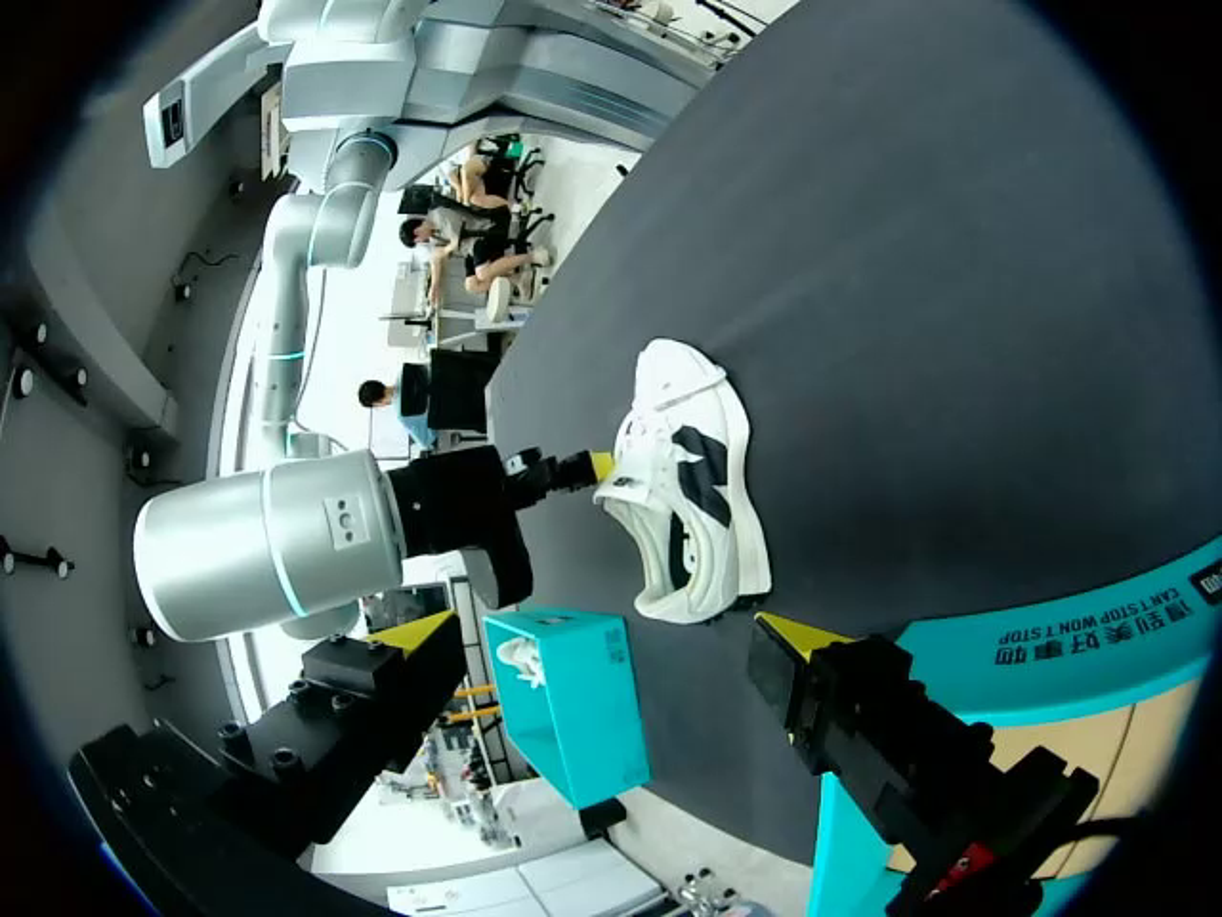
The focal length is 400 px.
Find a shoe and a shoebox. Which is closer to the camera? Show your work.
Shoe: at (676, 486), depth ≈ 34.1 cm
Shoebox: at (575, 725), depth ≈ 48.8 cm
Comparison: 34.1 < 48.8
Closer: shoe
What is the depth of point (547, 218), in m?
2.64
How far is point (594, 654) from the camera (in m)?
0.54
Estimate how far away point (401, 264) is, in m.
3.36
